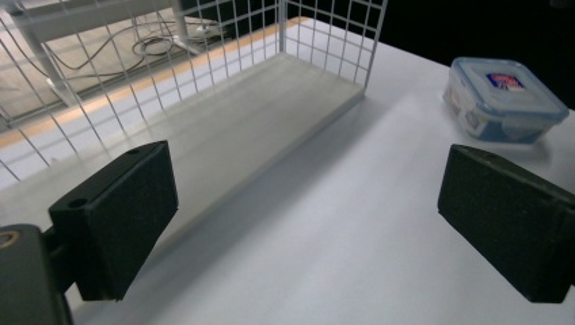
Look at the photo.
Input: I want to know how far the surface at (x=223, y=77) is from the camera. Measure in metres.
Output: approximately 0.425 m
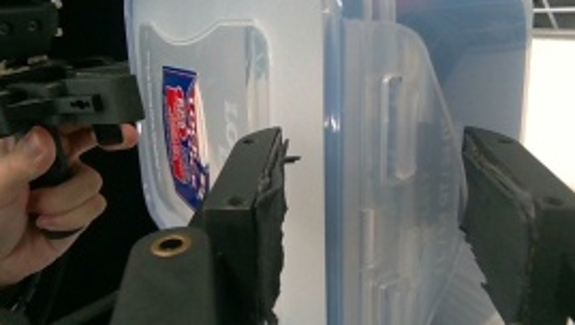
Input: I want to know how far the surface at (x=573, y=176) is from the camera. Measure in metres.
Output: approximately 0.356 m
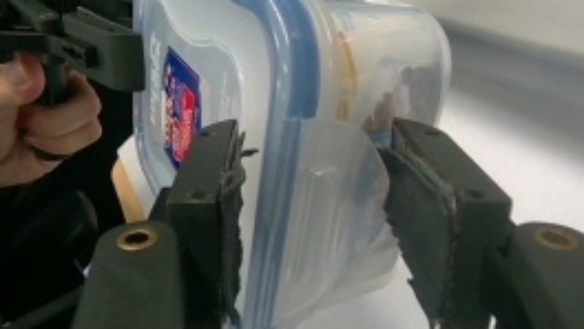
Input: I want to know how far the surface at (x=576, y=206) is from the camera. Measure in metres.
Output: approximately 0.224 m
